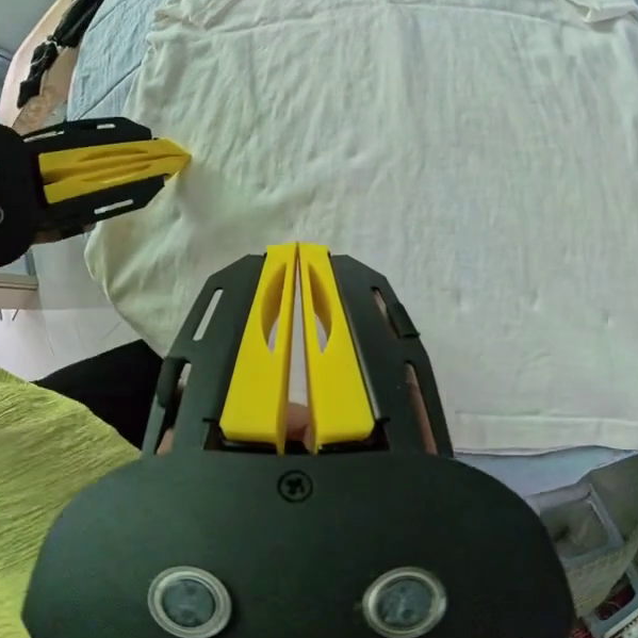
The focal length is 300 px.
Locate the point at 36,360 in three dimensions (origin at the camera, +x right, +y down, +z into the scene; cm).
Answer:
(-242.8, 49.5, 190.0)

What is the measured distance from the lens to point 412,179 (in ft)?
0.624

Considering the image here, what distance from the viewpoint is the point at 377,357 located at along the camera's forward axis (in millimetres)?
79

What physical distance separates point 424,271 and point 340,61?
191 millimetres

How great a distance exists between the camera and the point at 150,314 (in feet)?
0.853

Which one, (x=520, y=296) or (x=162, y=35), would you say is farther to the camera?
(x=162, y=35)

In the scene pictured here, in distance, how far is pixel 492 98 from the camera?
0.542 feet

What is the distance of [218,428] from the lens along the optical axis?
2.60 inches

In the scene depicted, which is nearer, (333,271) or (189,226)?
(333,271)

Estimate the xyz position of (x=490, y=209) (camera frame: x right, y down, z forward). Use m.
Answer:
(0.120, -0.070, 0.179)

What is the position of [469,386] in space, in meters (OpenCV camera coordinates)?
(0.104, 0.049, 0.195)

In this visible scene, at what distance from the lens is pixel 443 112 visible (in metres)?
0.177

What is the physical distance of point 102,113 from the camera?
274mm

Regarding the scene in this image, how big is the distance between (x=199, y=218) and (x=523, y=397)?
294 mm

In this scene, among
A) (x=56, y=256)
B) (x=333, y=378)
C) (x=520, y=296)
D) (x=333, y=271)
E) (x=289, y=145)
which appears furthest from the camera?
(x=56, y=256)

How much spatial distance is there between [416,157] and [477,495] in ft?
0.677

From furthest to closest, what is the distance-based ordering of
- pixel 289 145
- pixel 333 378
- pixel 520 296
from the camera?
pixel 289 145
pixel 520 296
pixel 333 378

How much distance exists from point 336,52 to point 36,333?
2.956 m

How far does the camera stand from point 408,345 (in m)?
0.082

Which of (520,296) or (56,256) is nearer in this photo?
(520,296)

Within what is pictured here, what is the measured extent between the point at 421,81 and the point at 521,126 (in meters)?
0.085

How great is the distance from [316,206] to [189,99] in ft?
0.628

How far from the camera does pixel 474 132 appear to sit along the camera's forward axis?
17.4cm
